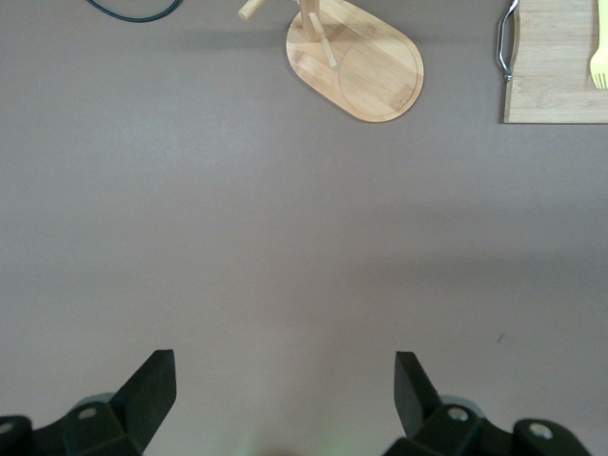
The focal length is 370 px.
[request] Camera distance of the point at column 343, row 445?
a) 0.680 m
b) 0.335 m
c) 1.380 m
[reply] a) 0.680 m
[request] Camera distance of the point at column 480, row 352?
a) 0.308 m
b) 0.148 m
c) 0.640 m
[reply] c) 0.640 m
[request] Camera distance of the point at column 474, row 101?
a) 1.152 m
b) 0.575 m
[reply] b) 0.575 m
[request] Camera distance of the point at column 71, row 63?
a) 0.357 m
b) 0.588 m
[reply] b) 0.588 m
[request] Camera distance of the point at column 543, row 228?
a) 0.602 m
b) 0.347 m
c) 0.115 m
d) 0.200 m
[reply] a) 0.602 m
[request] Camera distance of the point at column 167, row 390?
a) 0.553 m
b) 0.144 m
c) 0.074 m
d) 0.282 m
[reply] b) 0.144 m
